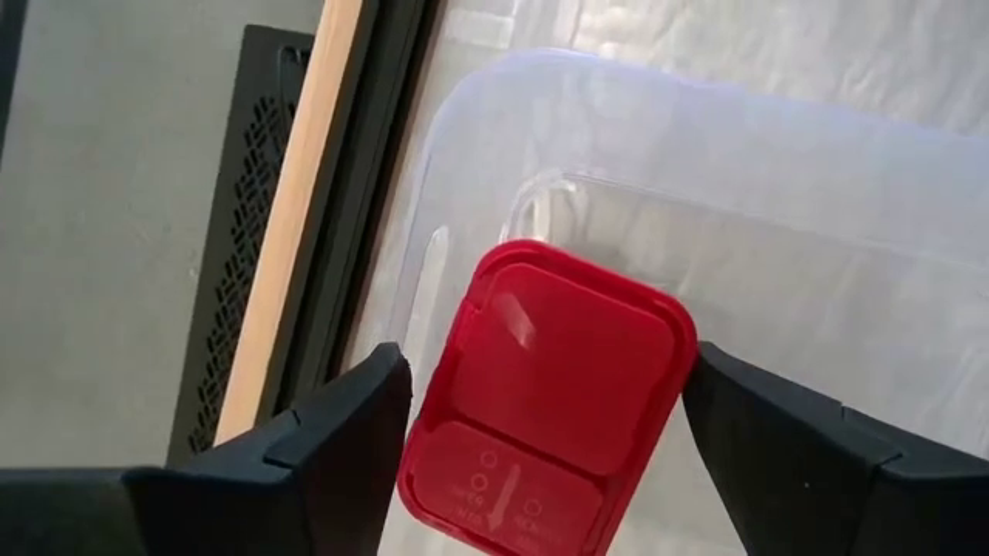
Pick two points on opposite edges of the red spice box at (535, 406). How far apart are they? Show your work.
Real size ≈ 4.2 cm
Edges: (439, 366), (650, 455)
Size in pixels = √((650 − 439)² + (455 − 366)²) = 229 px
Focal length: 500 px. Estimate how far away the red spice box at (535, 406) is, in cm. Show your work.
Distance from the camera = focal length × real size / size in pixels = 500 × 4.2 / 229 = 9.2 cm
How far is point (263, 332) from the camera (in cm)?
17.8
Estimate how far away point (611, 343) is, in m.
0.091
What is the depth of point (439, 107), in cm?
17.5
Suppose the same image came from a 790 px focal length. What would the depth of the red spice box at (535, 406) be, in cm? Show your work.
Distance from the camera = focal length × real size / size in pixels = 790 × 4.2 / 229 = 14.5 cm
